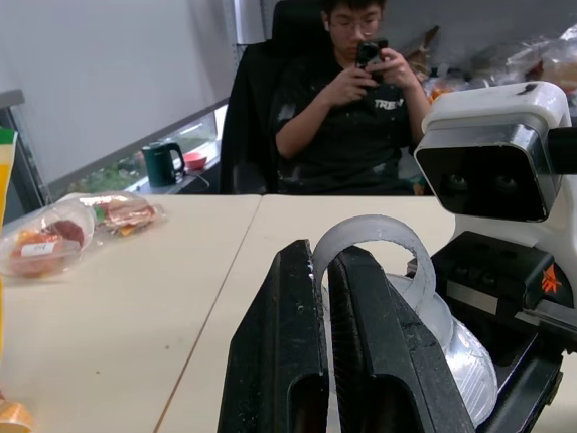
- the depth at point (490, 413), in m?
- 0.113 meters
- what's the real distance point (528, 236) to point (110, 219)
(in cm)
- 53.8 centimeters
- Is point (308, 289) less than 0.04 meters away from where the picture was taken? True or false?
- false
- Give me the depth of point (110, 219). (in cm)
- 56.4 centimeters
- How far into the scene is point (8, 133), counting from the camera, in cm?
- 33.2 centimeters
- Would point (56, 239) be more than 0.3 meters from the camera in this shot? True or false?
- true
